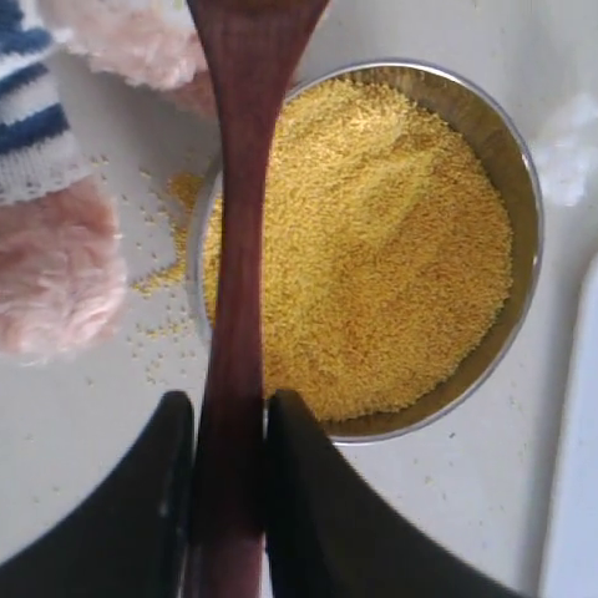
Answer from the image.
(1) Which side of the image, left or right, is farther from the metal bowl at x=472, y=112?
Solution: Left.
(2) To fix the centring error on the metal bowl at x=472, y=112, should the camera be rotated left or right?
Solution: Right.
